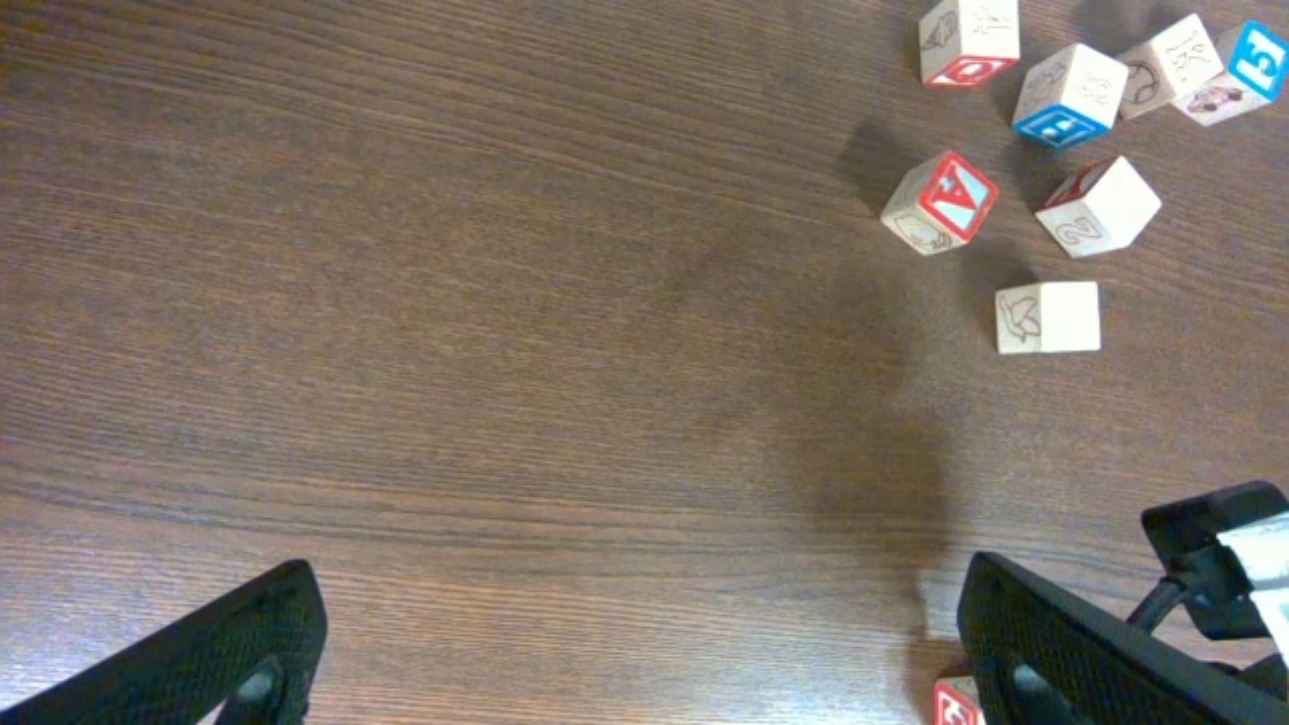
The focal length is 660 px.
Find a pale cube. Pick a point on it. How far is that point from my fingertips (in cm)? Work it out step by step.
Where the fingertips would meet: at (640, 595), depth ≈ 9.5 cm
Pale cube: at (1050, 313), depth ≈ 28.5 cm
Ahead = object depth - fingertip depth = 28.5 - 9.5 = 19.0 cm
Right of the fingertips ≈ 17.8 cm
Down from the fingertips ≈ -5.6 cm
Distance = √(ahead² + right² + down²) = √(19.0² + 17.8² + (-5.6)²) = 26.6 cm
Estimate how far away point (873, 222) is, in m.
0.304
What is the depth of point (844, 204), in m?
0.302
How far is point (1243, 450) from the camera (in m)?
0.339
